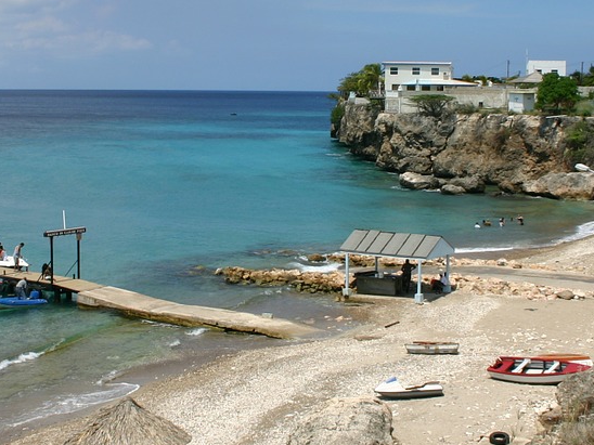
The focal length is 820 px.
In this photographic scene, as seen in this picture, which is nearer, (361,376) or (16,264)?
(361,376)

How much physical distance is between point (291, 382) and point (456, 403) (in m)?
5.26

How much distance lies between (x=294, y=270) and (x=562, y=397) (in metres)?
23.1

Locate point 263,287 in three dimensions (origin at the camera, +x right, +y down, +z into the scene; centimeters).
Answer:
(-157, 300, 3854)

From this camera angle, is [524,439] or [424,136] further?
[424,136]

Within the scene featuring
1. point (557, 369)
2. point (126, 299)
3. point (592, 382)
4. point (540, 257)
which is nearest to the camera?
point (592, 382)

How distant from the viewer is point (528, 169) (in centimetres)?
7147

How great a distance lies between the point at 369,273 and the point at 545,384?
54.6 ft

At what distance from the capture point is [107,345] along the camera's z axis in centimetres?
3007

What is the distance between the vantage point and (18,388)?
25.8 m

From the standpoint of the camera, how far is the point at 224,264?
4283 cm

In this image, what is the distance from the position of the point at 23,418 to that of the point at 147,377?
4.46 m

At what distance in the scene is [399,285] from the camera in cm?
3624

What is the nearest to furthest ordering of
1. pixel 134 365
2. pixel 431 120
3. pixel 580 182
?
pixel 134 365
pixel 580 182
pixel 431 120

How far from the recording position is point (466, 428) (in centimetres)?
1981

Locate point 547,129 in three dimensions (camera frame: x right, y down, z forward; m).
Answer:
(21.36, -8.00, 70.47)

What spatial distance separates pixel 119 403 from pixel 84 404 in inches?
343

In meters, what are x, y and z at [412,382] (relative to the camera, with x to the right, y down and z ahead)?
(3.20, 4.44, 23.38)

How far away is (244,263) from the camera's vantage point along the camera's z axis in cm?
4299

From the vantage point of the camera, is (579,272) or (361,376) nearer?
(361,376)

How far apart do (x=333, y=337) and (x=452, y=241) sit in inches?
803

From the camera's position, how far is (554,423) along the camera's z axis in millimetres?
18063

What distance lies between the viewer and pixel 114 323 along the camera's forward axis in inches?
1296
